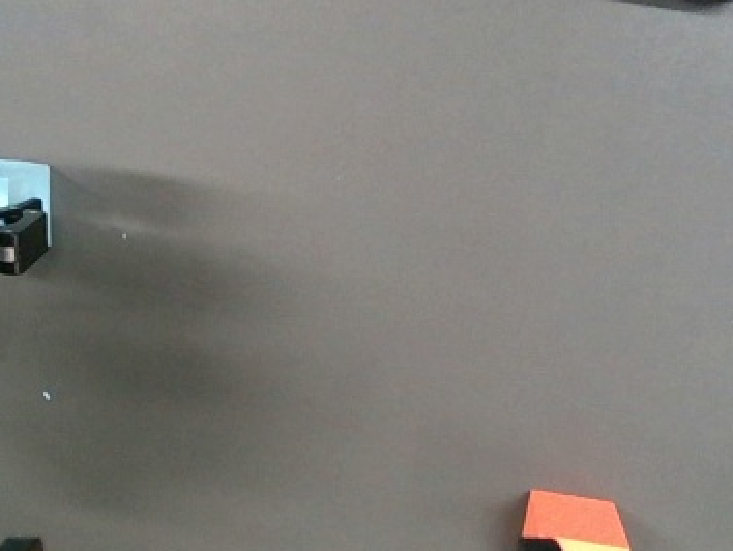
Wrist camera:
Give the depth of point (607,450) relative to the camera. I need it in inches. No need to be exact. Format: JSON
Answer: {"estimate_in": 23}
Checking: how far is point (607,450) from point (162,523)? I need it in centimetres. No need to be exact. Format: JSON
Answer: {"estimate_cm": 35}
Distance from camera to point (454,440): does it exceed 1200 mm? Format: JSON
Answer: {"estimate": false}
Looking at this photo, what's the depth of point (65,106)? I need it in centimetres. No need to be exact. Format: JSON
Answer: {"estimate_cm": 57}
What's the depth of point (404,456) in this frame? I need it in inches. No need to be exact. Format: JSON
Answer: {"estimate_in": 24}
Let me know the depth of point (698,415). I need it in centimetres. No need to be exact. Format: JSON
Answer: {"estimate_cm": 57}
